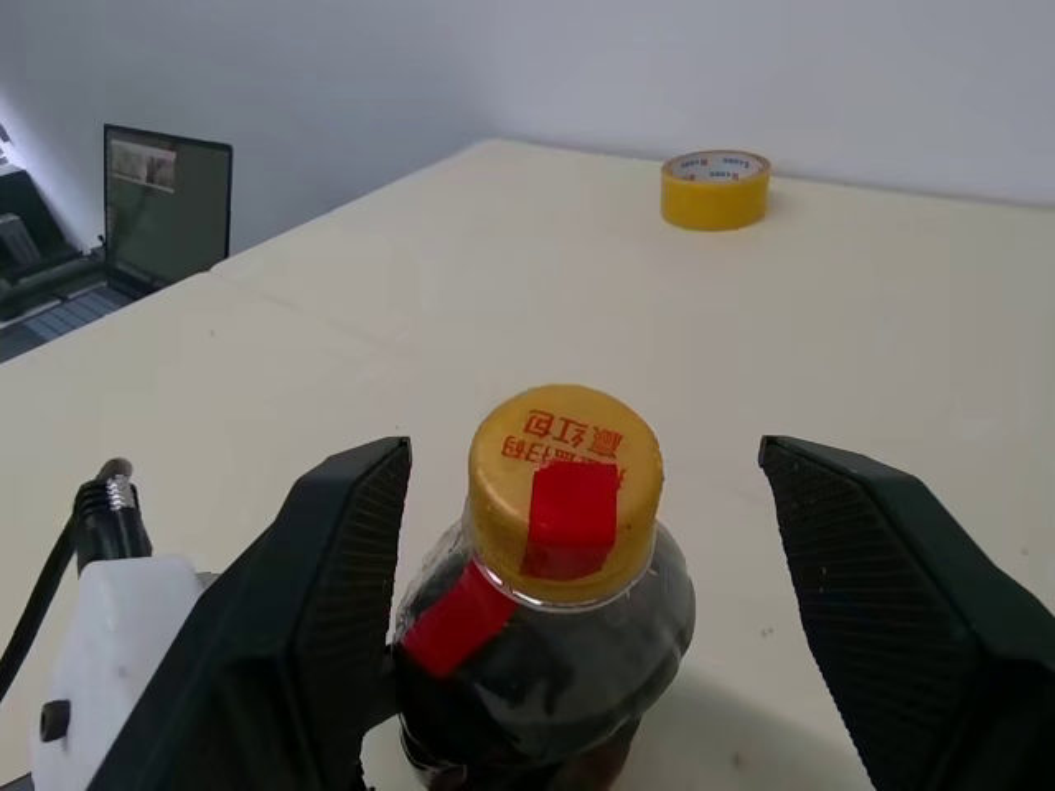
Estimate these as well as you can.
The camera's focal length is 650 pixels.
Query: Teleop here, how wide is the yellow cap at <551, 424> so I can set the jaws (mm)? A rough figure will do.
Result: Roughly 29 millimetres.
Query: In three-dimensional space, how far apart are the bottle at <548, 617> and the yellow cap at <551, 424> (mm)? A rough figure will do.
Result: Roughly 32 millimetres.
